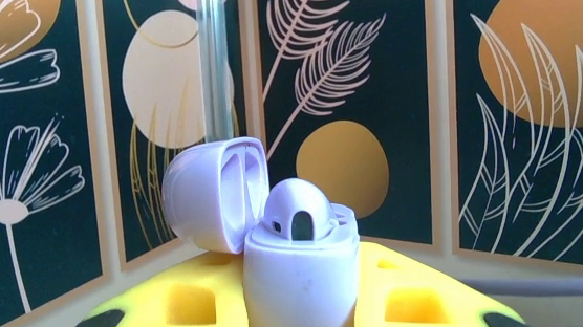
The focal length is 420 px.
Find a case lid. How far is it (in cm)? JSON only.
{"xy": [208, 194], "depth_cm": 7.1}
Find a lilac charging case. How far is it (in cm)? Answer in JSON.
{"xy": [300, 290], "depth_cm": 6.3}
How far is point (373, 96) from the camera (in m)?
0.697
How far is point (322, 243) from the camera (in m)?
0.066
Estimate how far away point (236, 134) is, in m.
0.839
